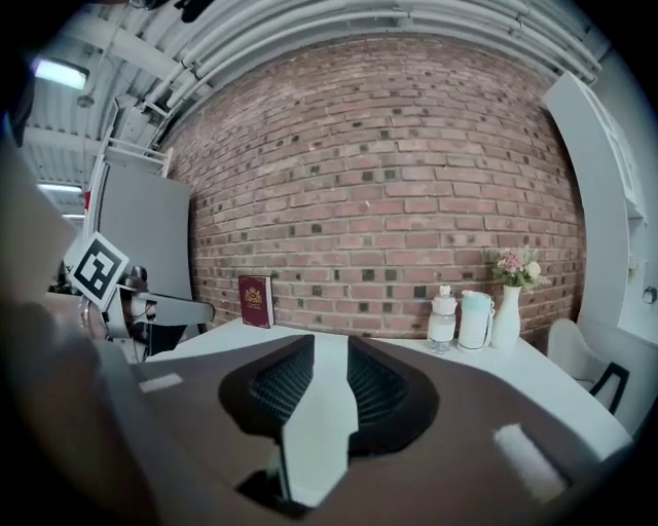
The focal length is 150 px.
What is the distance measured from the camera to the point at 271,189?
23.55 inches

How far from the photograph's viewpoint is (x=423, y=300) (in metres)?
0.469

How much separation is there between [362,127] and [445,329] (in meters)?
0.737

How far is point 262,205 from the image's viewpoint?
615mm

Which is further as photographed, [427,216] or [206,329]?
[206,329]

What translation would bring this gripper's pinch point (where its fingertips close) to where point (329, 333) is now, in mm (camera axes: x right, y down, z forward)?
(-2, 229, 457)

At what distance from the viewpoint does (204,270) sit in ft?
2.479

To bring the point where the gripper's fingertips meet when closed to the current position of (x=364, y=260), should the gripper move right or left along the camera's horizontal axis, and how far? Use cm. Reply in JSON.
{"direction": "right", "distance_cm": 11.7}

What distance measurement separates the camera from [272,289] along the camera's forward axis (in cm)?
62.2

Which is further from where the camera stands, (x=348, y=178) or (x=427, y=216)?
(x=348, y=178)

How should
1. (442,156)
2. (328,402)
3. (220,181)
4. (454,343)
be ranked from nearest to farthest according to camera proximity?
(328,402), (454,343), (442,156), (220,181)

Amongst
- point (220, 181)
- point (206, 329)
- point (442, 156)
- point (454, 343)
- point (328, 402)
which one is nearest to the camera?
point (328, 402)

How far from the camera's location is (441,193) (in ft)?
1.419

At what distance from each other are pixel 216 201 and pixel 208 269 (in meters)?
0.379

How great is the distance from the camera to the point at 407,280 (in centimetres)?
48.1

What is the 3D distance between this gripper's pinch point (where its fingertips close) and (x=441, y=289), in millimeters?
416

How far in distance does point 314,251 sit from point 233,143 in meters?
0.786

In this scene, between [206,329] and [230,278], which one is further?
[206,329]

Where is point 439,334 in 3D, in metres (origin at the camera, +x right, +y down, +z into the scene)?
(0.300, 0.208, 0.359)

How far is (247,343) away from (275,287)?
0.798 feet

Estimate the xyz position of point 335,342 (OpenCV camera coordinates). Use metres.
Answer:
(0.013, 0.283, 0.494)

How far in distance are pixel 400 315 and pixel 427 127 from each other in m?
0.699

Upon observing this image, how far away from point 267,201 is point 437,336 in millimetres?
770

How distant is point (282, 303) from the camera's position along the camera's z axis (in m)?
0.614

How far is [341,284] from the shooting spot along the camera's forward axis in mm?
542

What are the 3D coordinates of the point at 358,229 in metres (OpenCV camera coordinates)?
(0.090, -0.103, 0.517)

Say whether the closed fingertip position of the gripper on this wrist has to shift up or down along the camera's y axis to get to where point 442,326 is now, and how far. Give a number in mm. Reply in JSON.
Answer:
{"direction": "down", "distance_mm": 130}
